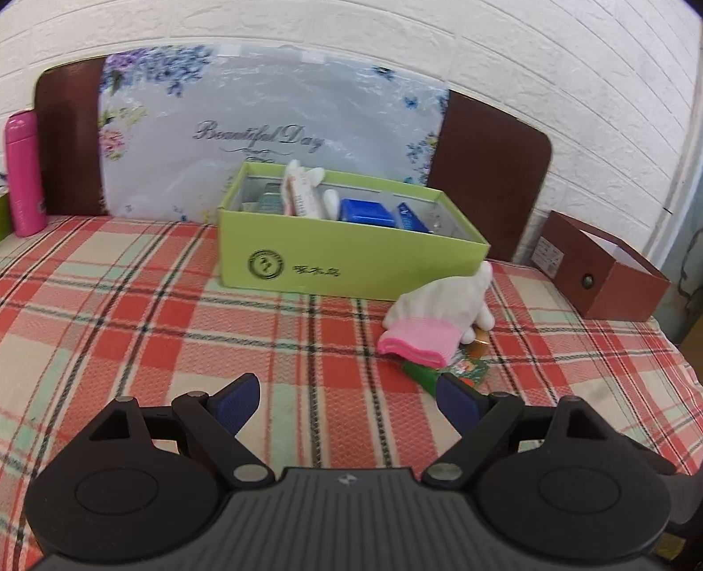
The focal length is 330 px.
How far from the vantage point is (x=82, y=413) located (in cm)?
16.7

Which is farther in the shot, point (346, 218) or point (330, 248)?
point (346, 218)

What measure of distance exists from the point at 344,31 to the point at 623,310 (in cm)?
62.1

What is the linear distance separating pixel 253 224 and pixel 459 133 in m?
0.314

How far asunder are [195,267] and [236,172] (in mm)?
152

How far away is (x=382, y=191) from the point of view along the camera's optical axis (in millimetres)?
437

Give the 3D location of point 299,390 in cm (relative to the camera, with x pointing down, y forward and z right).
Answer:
(8.0, 24.2, -4.0)

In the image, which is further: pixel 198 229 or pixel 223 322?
pixel 198 229

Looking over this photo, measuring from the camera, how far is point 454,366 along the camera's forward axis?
0.901 ft

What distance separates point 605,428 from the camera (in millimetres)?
66

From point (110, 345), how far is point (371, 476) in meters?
0.268

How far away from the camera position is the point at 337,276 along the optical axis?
33.0cm

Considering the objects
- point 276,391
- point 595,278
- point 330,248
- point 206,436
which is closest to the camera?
point 206,436

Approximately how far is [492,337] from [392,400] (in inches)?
6.47

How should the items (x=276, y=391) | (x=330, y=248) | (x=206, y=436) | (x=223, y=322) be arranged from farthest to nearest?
(x=330, y=248) > (x=223, y=322) > (x=276, y=391) > (x=206, y=436)

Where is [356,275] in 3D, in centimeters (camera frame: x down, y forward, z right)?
(-1.0, 33.2, 0.5)

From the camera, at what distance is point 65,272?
10.67 inches

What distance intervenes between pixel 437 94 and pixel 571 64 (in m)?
0.277

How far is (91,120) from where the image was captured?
0.314m

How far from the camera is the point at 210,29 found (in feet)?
0.998

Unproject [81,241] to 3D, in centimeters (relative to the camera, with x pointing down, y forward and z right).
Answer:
(-6.2, 32.5, -35.6)

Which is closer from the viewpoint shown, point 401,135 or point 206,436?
point 206,436

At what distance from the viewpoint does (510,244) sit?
52.2cm
